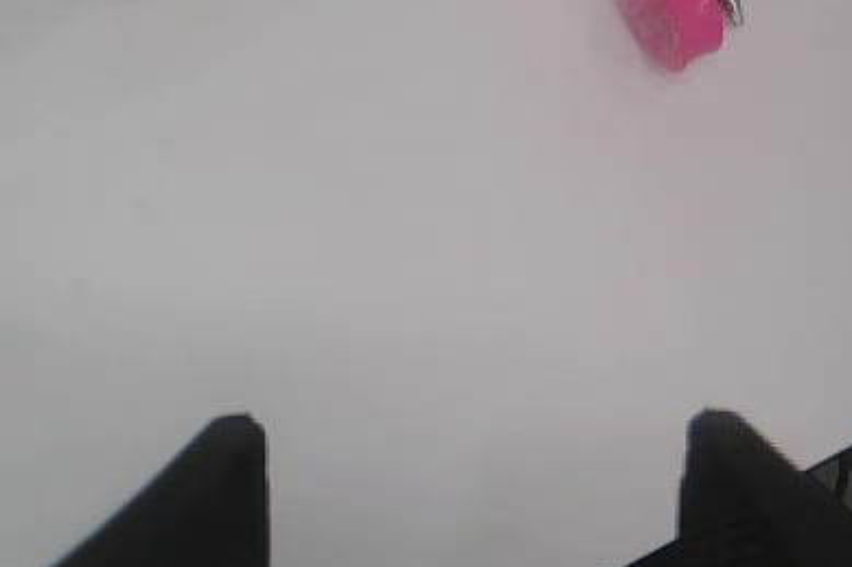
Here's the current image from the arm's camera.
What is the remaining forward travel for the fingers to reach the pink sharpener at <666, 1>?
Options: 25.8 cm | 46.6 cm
25.8 cm
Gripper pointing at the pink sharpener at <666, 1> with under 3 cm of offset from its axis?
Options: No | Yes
No
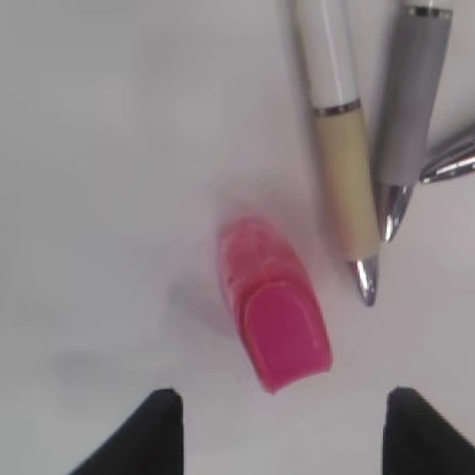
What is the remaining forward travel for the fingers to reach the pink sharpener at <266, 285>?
1.7 cm
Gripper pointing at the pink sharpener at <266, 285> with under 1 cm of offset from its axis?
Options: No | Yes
No
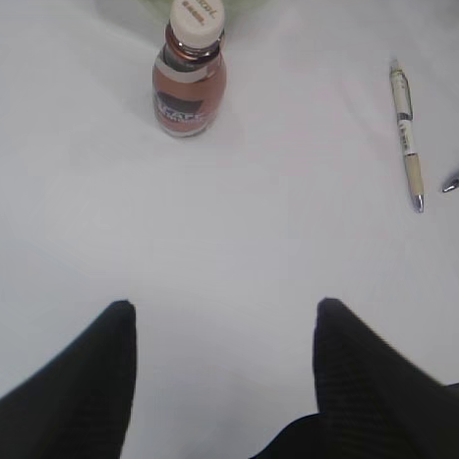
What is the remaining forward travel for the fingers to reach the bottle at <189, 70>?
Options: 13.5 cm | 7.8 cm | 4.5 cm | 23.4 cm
23.4 cm
